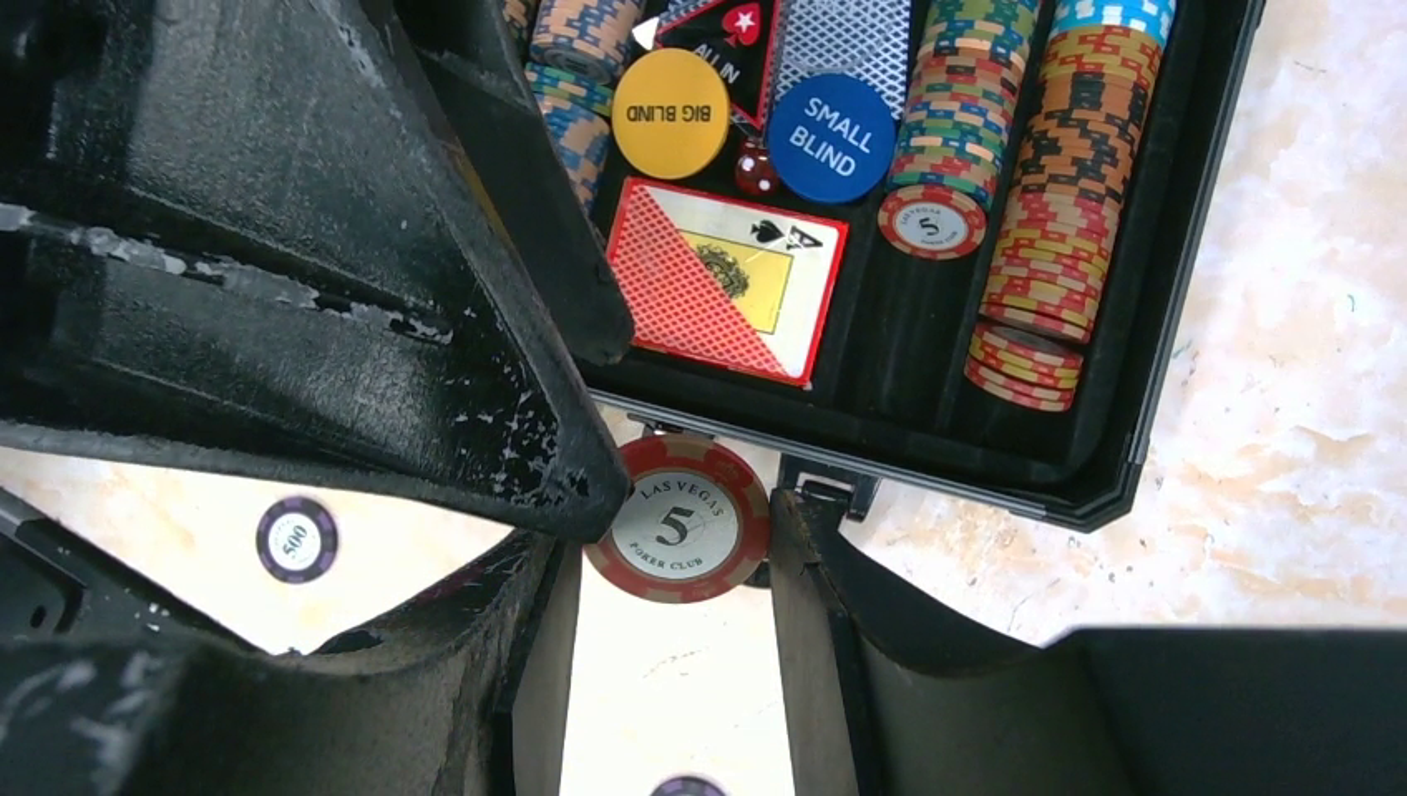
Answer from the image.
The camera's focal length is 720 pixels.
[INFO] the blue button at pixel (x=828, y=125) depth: 10.7 inches
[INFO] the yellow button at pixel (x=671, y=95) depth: 10.8 inches
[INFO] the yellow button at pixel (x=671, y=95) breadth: 1.8 inches
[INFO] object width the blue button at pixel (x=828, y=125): 1.9 inches
